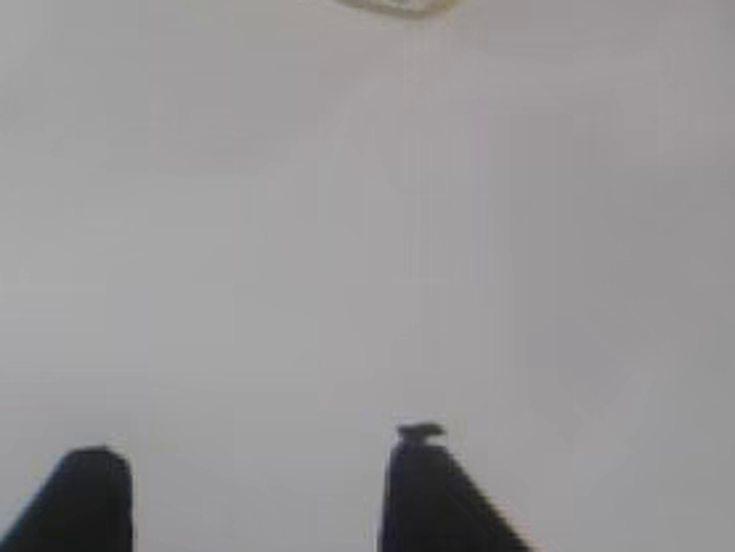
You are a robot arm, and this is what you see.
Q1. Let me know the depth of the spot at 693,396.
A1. approximately 356 millimetres

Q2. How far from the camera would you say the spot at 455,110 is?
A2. approximately 350 millimetres

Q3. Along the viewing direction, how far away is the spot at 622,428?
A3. approximately 352 millimetres

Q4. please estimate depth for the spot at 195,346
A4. approximately 330 millimetres

